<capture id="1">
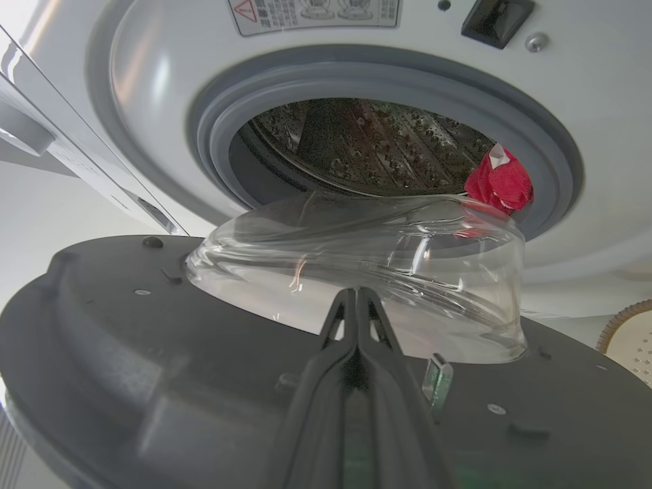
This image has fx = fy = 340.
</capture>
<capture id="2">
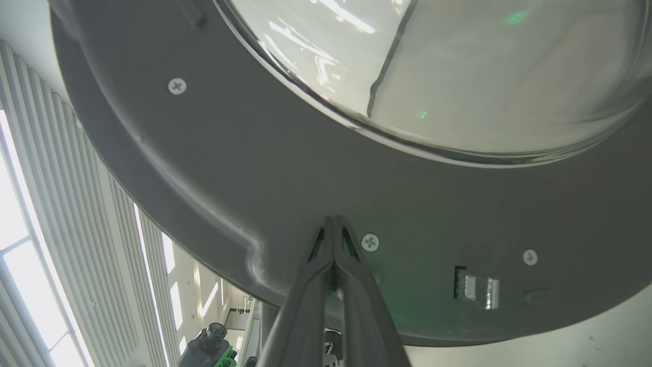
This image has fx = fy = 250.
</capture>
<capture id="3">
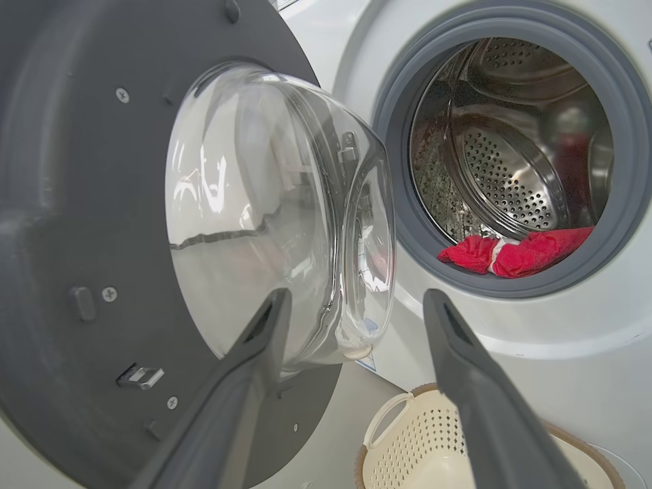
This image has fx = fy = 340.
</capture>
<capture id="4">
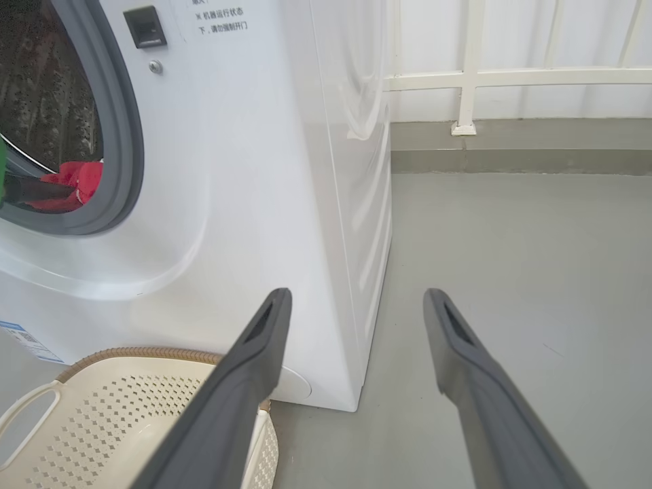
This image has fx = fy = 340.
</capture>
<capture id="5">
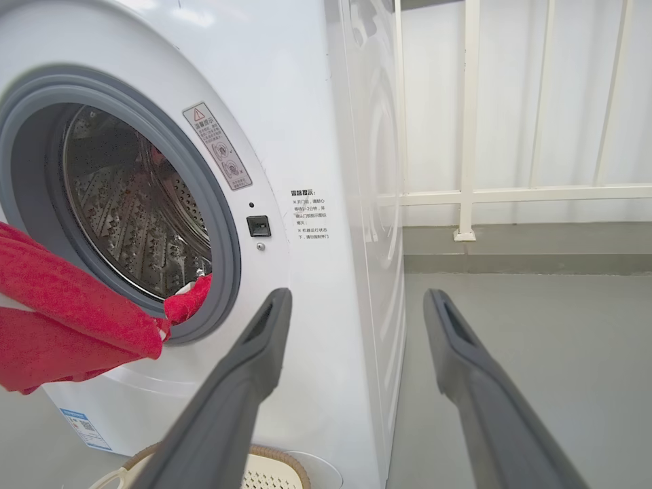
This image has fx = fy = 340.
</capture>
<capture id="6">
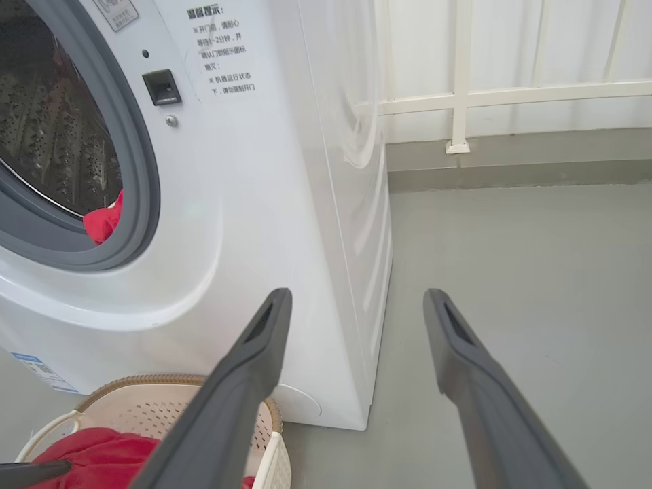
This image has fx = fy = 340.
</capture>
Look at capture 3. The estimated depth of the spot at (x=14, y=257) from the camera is 14 centimeters.
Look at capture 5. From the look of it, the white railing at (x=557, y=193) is 106 centimeters from the camera.
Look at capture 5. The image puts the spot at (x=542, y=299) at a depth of 91 centimeters.
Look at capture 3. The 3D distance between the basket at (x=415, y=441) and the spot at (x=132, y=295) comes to 52 centimeters.
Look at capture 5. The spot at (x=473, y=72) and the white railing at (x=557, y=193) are 47 centimeters apart.
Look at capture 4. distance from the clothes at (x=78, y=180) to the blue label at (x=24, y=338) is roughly 38 centimeters
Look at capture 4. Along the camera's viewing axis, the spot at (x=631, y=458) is 35 centimeters out.
